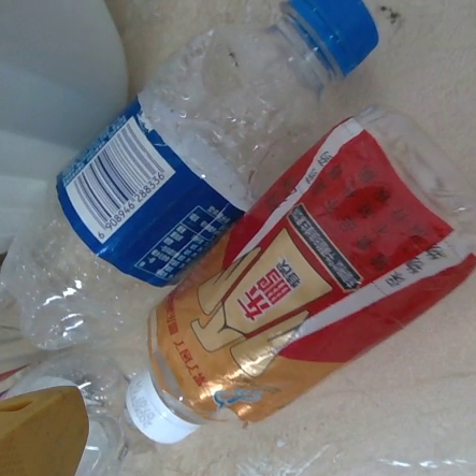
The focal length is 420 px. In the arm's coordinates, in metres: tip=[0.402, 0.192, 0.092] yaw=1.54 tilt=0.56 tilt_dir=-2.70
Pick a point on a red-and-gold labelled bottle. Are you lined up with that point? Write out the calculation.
Red-and-gold labelled bottle: at (306, 289)
Spot straight below the gripper: (320, 379)
Gap right in the image ≈ -0.003 m
Gap up in the image ≈ 0.025 m
Image right, in the arm's axes = (cos(yaw), sin(yaw)) = (cos(1.54), sin(1.54)) = (0.031, 1.000)
Image up, in the arm's axes = (-sin(yaw), cos(yaw)) = (-1.000, 0.031)
Move = gap right × image right + gap up × image up = -0.003 × (0.031, 1.000) + 0.025 × (-1.000, 0.031) = (-0.025, -0.002) m
Target = tip + move = (0.402, 0.192) + (-0.025, -0.002) = (0.377, 0.190) m
Length of the move = √((-0.025)² + (-0.002)²) = 0.025 m
Lined up (within 0.02 m)? 0.025 ≥ 0.02, so no
